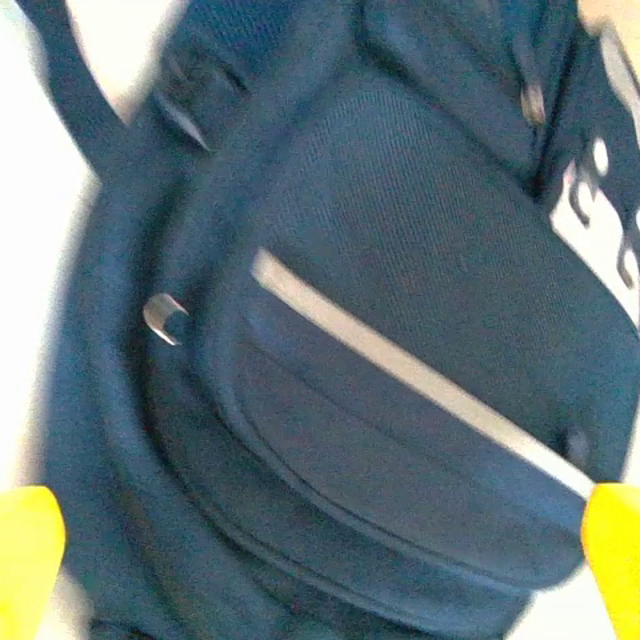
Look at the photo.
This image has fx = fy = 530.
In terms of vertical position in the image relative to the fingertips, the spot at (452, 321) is further up.
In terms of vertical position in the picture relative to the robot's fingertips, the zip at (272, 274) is further up.
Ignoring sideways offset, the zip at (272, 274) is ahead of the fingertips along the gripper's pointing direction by 10.3 centimetres.
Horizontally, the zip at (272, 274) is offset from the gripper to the left.
